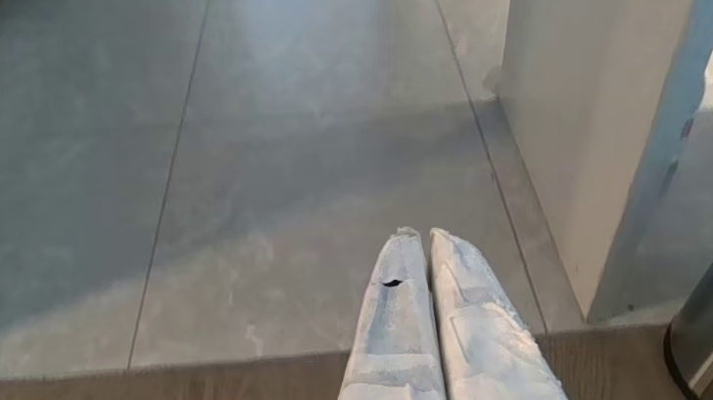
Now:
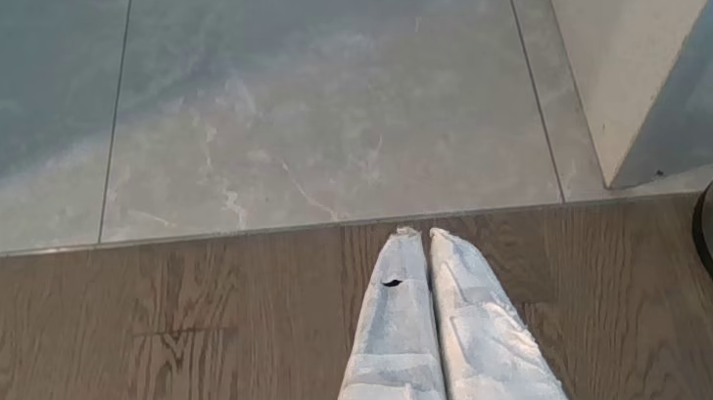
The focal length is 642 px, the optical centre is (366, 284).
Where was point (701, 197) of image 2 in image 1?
[668, 327]
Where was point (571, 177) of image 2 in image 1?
[552, 312]
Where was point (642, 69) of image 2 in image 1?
[602, 215]
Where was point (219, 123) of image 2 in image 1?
[242, 268]
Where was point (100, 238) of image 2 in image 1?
[129, 363]
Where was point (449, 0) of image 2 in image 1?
[440, 171]
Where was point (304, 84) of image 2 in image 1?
[316, 236]
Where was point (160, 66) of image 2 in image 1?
[192, 222]
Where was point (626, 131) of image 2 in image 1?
[595, 268]
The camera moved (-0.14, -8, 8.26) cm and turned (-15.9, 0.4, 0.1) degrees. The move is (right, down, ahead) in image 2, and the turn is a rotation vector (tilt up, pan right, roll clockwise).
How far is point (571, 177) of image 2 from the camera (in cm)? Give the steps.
In image 1: (552, 312)
Lens distortion: small
With the camera's turn undone = (552, 312) rotated by (15.9, -0.4, -0.1) degrees = (552, 131)
Disparity in y = 131 − 177 = -46 px
Pixels from centre = 131 − 284 = -153 px
Depth = (focal length × move down − pixels from centre × move ahead) / disparity = (642 × (-8) − (-153) × 8.26) / (-46) = (-5136 − (-1263.78)) / (-46) = -3872.22 / (-46) = 84.2 cm
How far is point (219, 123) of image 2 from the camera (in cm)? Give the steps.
In image 1: (242, 268)
Lens distortion: small
With the camera's turn undone = (242, 268) rotated by (15.9, -0.4, -0.1) degrees = (231, 84)
Disparity in y = 84 − 123 = -39 px
Pixels from centre = 84 − 284 = -200 px
Depth = (focal length × move down − pixels from centre × move ahead) / disparity = (642 × (-8) − (-200) × 8.26) / (-39) = (-5136 − (-1652)) / (-39) = -3484 / (-39) = 89.3 cm
